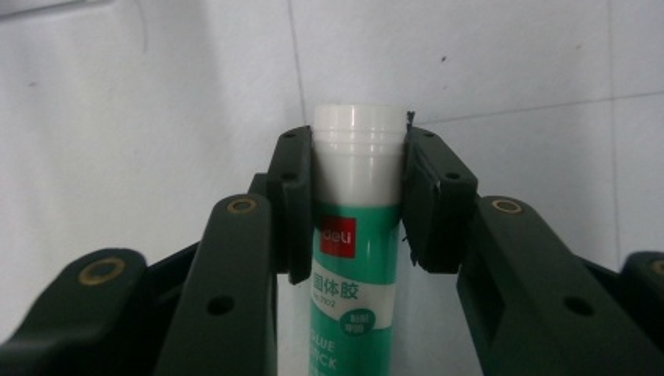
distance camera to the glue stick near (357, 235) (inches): 3.4
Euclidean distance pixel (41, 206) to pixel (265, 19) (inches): 4.1
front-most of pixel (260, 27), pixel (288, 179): pixel (288, 179)
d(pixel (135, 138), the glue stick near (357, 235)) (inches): 3.3
